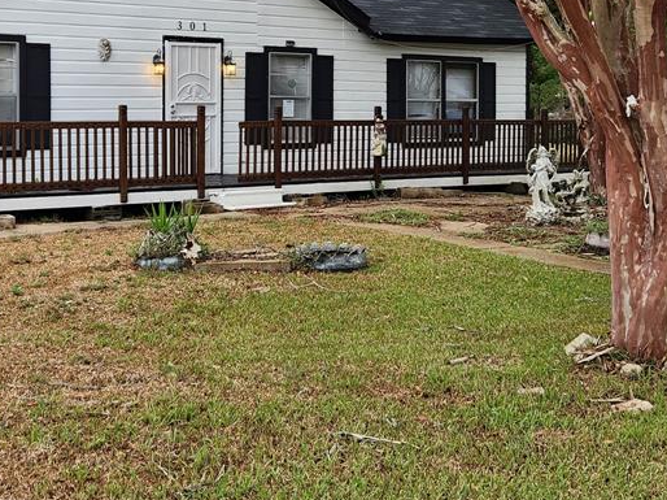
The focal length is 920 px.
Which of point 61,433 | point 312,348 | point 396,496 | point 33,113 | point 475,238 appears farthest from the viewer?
point 33,113

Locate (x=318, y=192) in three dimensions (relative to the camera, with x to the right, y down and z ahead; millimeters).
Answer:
(-225, -904, 14383)

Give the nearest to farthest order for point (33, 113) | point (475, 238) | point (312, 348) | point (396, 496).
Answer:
1. point (396, 496)
2. point (312, 348)
3. point (475, 238)
4. point (33, 113)

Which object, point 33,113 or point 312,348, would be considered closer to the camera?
point 312,348

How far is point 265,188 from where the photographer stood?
13.6 metres

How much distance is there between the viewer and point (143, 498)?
3.59 meters

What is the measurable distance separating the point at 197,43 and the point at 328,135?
2.49 m

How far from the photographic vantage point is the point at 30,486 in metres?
3.71

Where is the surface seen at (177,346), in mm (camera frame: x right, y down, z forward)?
(-960, 581, 5840)

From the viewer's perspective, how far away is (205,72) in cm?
1421

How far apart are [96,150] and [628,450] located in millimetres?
9399

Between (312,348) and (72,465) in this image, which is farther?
(312,348)

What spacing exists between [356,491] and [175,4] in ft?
37.4

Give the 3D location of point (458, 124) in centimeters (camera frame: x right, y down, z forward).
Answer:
(218, -219, 1576)

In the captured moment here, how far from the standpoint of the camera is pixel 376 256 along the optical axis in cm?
899

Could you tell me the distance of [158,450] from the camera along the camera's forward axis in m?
4.06

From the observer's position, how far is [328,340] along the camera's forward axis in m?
5.87

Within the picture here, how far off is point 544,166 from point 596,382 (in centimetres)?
717

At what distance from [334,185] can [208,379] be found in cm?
957

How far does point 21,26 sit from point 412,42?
6677mm

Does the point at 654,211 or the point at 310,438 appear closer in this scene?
the point at 310,438

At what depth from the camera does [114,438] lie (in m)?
4.20

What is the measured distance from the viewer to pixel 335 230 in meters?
10.8
